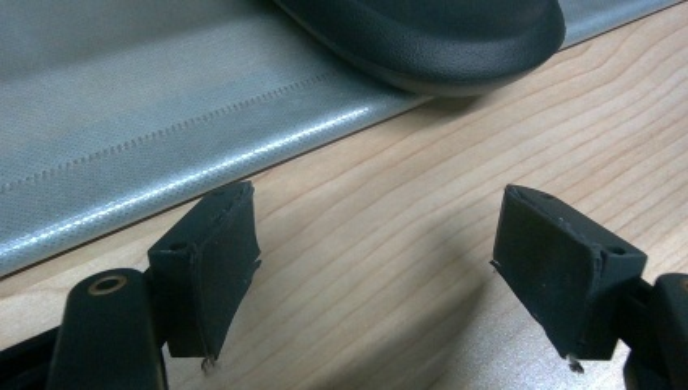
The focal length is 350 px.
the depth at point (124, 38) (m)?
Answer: Around 0.145 m
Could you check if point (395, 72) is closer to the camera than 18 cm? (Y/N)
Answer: Y
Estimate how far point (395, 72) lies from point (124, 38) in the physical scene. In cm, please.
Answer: Around 11.5 cm
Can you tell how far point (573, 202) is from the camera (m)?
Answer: Around 0.123 m
